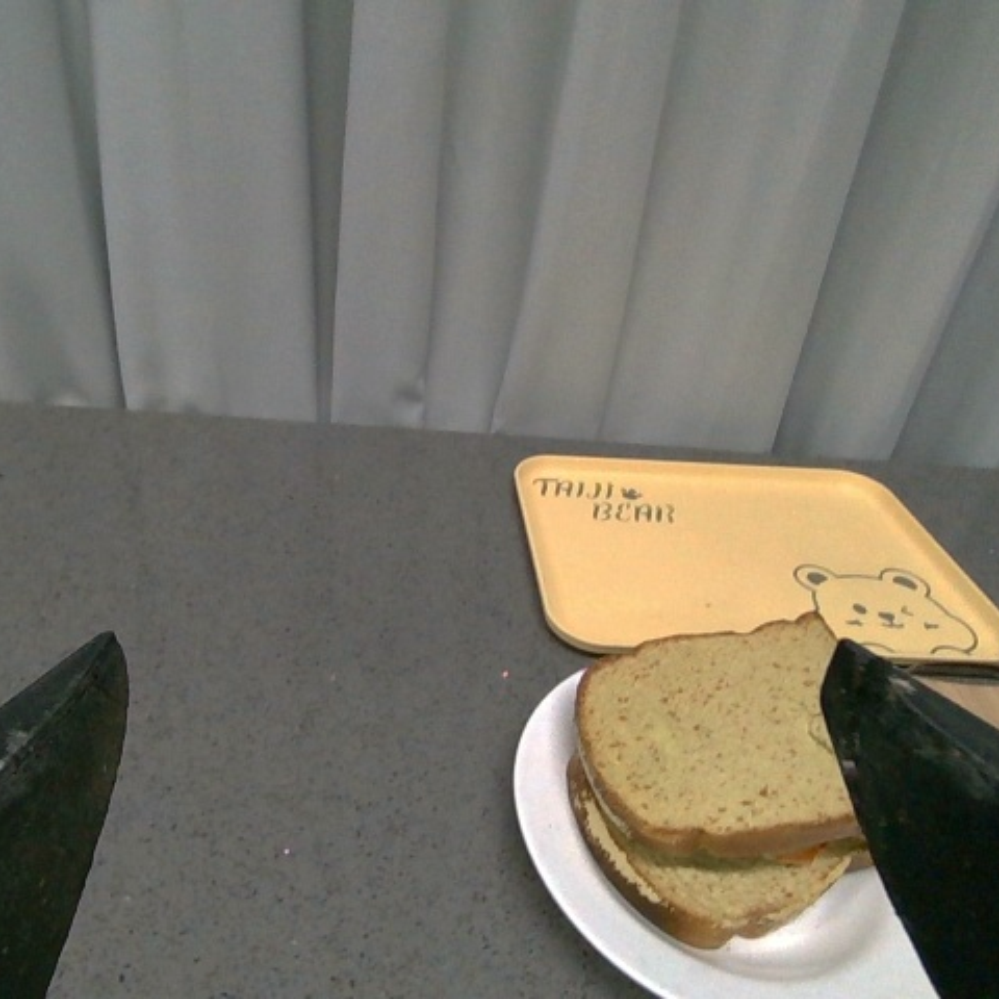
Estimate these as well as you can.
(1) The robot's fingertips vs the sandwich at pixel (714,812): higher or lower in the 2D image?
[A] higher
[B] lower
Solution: [A]
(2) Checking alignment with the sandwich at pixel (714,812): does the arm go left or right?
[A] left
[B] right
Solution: [B]
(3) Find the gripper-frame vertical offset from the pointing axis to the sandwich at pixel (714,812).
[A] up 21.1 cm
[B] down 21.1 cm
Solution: [B]
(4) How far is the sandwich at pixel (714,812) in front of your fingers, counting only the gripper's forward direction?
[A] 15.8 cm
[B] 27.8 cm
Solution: [A]
